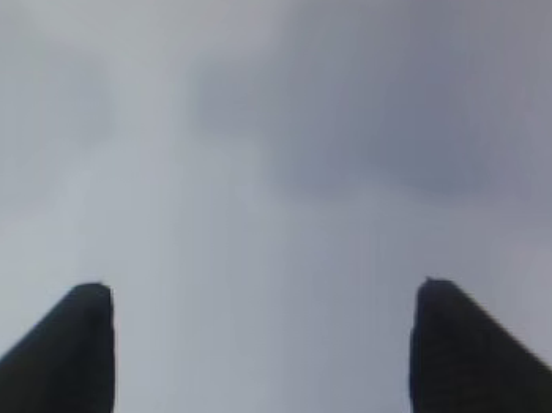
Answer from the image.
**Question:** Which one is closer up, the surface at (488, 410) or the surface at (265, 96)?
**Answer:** The surface at (488, 410)

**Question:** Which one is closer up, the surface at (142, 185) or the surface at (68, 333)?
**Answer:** The surface at (68, 333)

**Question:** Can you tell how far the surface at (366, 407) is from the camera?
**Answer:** 24.2 centimetres

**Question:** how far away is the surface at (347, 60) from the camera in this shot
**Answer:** 23.6 centimetres

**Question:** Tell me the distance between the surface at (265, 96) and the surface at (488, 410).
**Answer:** 15.6 centimetres

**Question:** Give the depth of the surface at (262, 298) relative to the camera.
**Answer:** 23.7 centimetres

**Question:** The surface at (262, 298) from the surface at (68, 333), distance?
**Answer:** 13.8 centimetres

